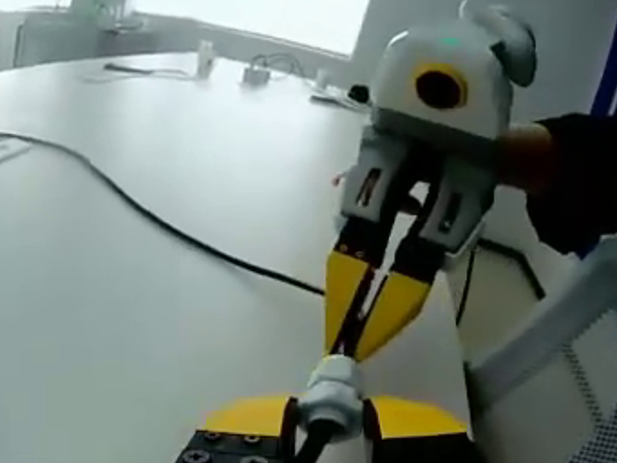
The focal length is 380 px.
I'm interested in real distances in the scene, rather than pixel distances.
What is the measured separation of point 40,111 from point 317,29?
6.873 ft

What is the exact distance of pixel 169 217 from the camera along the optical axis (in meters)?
0.385

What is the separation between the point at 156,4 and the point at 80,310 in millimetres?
3034

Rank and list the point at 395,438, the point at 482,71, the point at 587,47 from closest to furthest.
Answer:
1. the point at 395,438
2. the point at 482,71
3. the point at 587,47

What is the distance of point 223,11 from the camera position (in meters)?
2.363

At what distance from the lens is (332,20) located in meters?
2.216

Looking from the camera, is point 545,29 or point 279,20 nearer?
point 545,29

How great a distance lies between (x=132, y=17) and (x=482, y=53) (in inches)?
126.44

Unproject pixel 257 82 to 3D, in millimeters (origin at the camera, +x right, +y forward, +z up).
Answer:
(-196, 1361, 563)

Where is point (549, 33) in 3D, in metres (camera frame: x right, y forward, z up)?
(1.459, 1.765, 1.219)

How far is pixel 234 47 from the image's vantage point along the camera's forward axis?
242.5cm

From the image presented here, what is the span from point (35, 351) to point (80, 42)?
281.8cm

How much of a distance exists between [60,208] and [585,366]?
49.0 cm

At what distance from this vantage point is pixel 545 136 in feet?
0.860

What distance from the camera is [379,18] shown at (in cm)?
207.6

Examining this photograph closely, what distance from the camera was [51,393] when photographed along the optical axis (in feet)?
0.577

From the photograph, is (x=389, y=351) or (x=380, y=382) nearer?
(x=380, y=382)

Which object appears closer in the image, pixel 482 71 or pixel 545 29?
pixel 482 71

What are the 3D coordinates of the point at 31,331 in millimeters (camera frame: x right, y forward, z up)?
(-192, 207, -69)

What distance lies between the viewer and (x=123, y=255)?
1.016ft

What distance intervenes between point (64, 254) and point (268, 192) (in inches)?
11.15

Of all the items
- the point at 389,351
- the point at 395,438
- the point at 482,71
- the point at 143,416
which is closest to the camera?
the point at 395,438

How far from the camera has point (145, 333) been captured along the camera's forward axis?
24.4 centimetres
